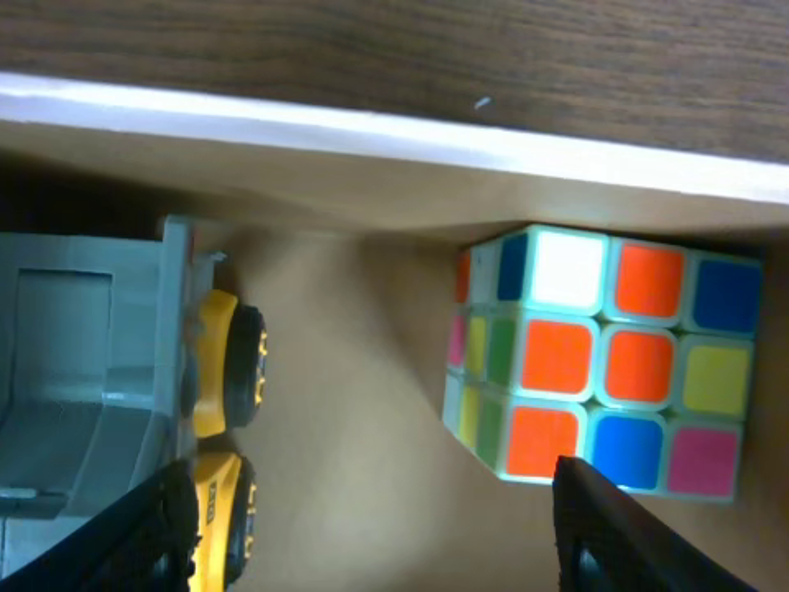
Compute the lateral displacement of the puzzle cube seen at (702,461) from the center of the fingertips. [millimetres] right 77mm
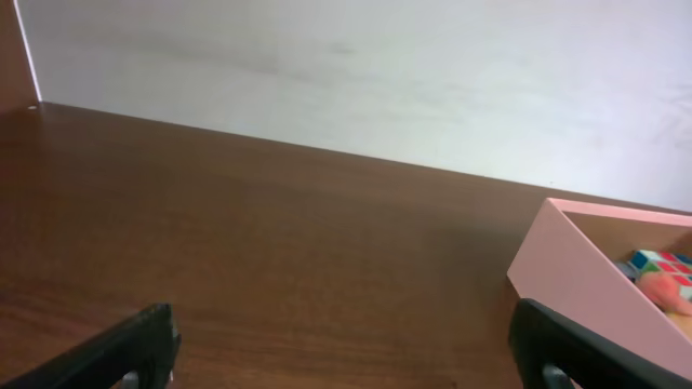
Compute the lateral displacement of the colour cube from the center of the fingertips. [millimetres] right 314mm
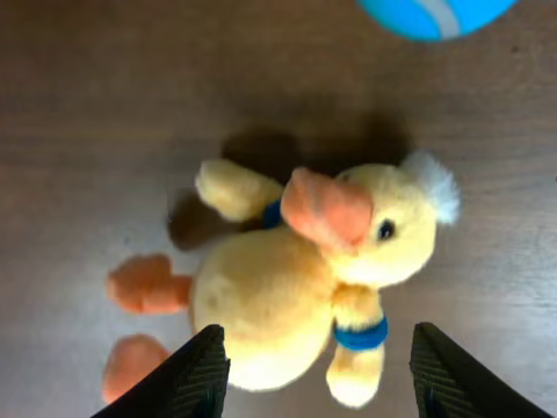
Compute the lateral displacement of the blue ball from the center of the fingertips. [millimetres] right 30mm
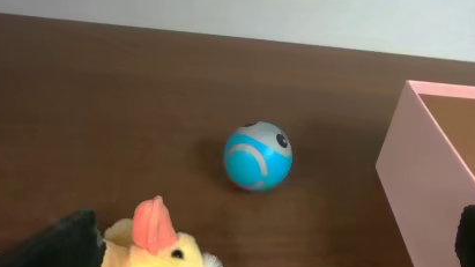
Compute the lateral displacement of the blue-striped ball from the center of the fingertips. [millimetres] left 21mm
